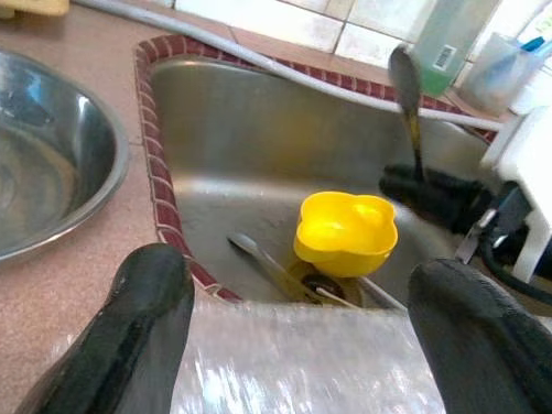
width of the yellow cup less than 200 millimeters? (yes/no) -> yes
Which way must the steel bowl seen at 23,151 move to reach the yellow cup, left or right? -> right
hey, quick one: if someone slid the steel bowl seen at 23,151 over to the yellow cup, would it be getting closer to the camera or farther from it? -> farther
Relative to the photo, should the steel bowl seen at 23,151 be pushed down or up so it arrives at the yellow cup? -> down
